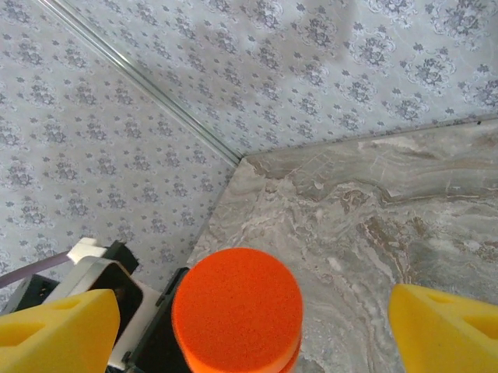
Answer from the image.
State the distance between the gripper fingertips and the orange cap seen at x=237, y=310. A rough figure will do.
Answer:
The Euclidean distance from the gripper fingertips to the orange cap seen at x=237, y=310 is 2 cm.
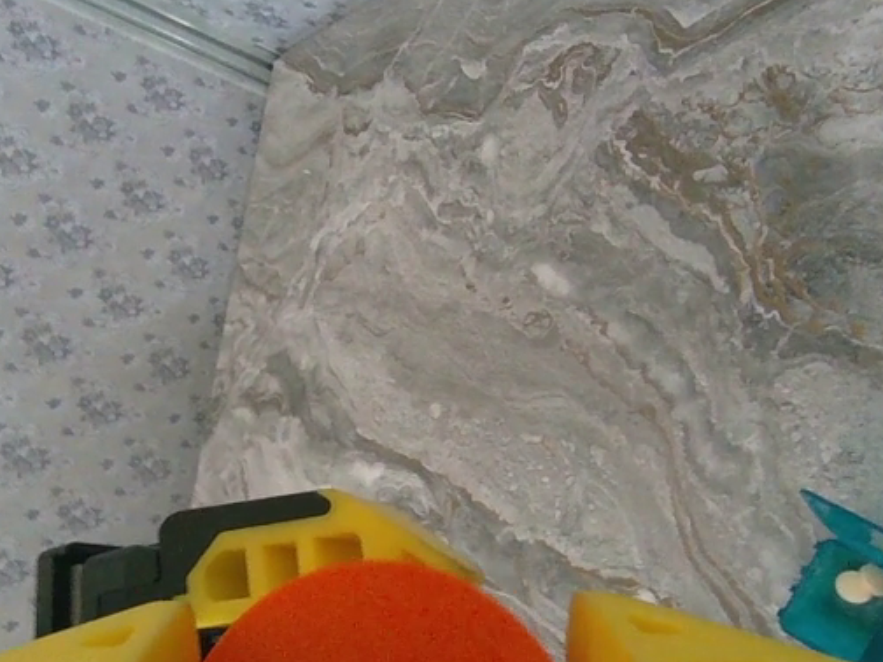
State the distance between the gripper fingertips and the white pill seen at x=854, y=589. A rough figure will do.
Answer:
The Euclidean distance from the gripper fingertips to the white pill seen at x=854, y=589 is 23 cm.
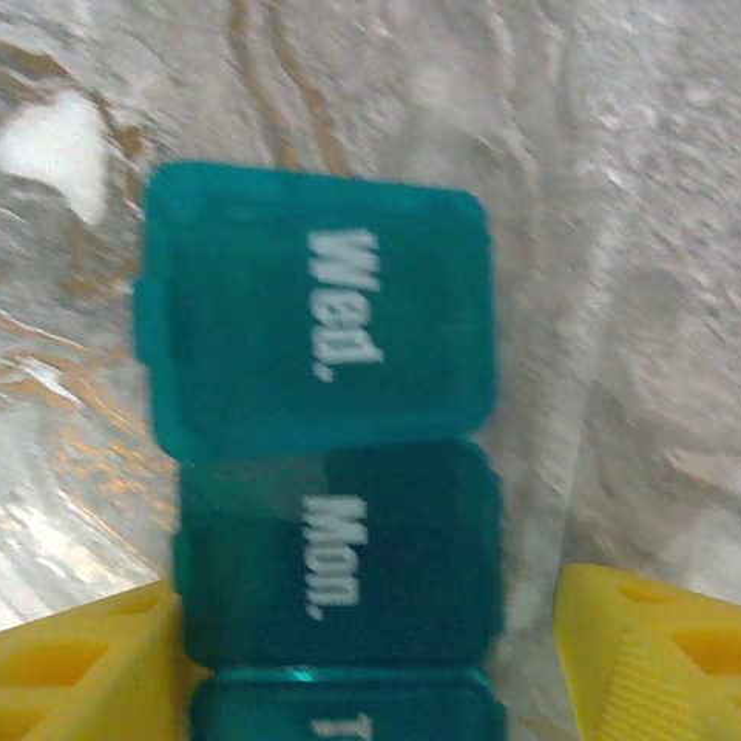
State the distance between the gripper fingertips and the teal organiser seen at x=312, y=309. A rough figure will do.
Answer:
The Euclidean distance from the gripper fingertips to the teal organiser seen at x=312, y=309 is 5 cm.
